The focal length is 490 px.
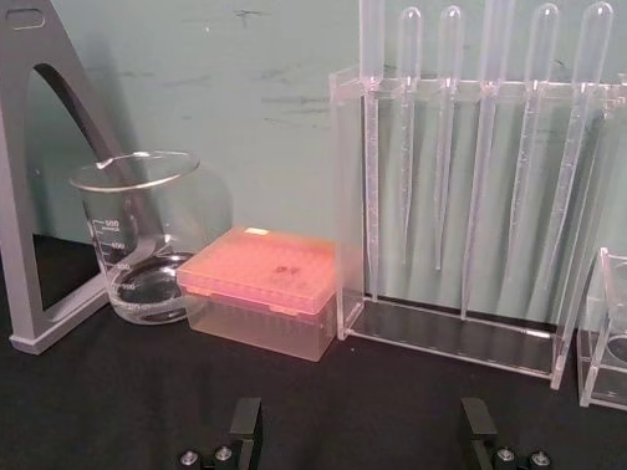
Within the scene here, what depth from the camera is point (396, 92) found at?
0.29 m

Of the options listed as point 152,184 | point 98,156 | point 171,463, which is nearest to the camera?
point 171,463

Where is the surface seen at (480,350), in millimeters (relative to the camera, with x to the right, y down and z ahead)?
(119, 82, 339)

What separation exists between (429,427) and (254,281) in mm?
152

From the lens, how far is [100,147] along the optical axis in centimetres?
41.2

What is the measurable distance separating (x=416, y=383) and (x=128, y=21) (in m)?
0.35

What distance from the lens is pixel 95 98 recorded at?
396 millimetres

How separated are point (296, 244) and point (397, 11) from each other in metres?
0.18

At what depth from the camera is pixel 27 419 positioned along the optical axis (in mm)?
309

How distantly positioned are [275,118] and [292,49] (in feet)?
0.18

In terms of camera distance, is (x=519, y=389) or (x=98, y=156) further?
(x=98, y=156)

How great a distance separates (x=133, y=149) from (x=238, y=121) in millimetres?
116

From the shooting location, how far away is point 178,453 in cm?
27.8

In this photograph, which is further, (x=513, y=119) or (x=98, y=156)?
(x=98, y=156)

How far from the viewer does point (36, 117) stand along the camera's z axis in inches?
19.38

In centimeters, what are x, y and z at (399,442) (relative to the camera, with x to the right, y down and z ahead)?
(5.0, 11.9, 27.4)

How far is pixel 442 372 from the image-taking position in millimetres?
323

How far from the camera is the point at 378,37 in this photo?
30.5 centimetres

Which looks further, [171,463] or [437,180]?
[437,180]

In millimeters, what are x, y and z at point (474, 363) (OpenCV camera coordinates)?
(111, 89, 328)

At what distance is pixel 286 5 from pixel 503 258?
23.5 cm

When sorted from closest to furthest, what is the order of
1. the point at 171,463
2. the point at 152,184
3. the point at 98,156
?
1. the point at 171,463
2. the point at 152,184
3. the point at 98,156

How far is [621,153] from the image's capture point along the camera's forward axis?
297 millimetres
